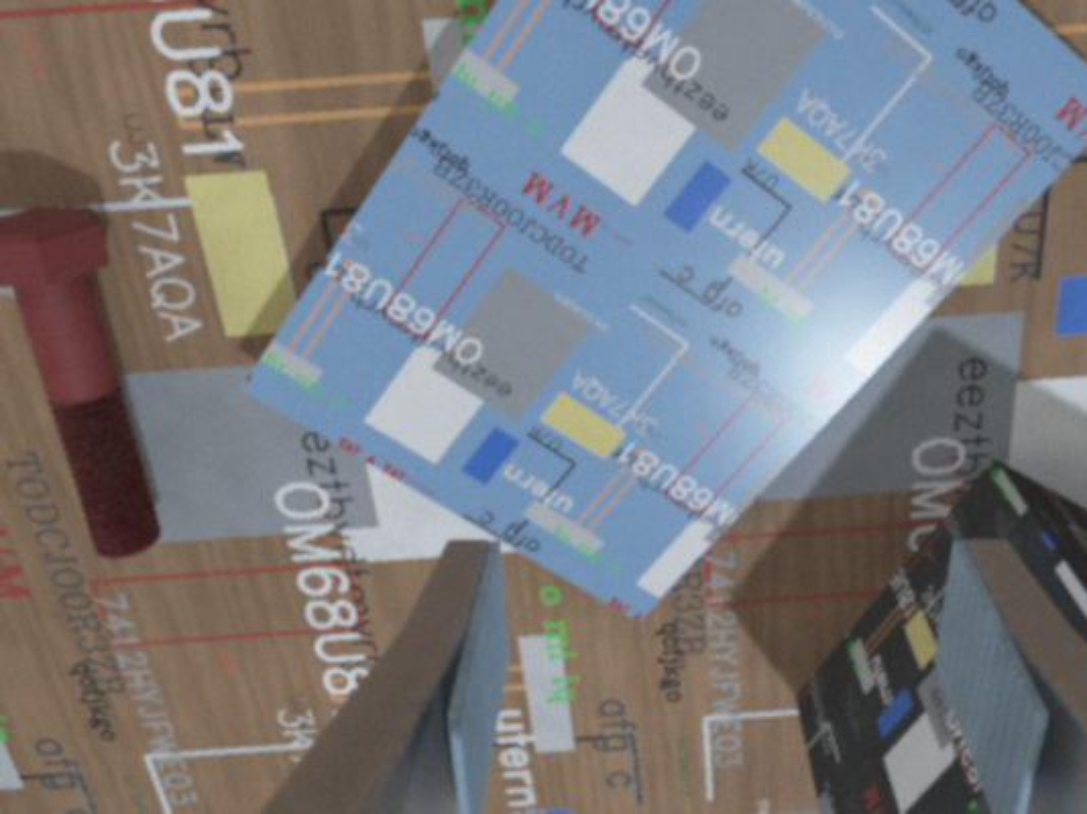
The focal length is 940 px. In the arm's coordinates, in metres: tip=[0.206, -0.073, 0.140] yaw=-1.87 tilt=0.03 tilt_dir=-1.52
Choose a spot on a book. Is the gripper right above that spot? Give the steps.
Book: pixel (678, 204)
Going straight down, the gripper lands at: (671, 236)
Gap right in the image ≈ 0.002 m
Gap up in the image ≈ 0.010 m
Image right, in the arm's axes = (cos(yaw), sin(yaw)) = (cos(-1.87), sin(-1.87)) = (-0.295, -0.956)
Image up, in the arm's axes = (-sin(yaw), cos(yaw)) = (0.956, -0.295)
Move = gap right × image right + gap up × image up = 0.002 × (-0.295, -0.956) + 0.010 × (0.956, -0.295) = (0.009, -0.005) m
Goal = tip + move = (0.206, -0.073) + (0.009, -0.005) = (0.215, -0.078) m
Distance to move = √(0.009² + (-0.005)²) = 0.010 m
Lined up (within 0.02 m)? 0.010 < 0.02, so yes
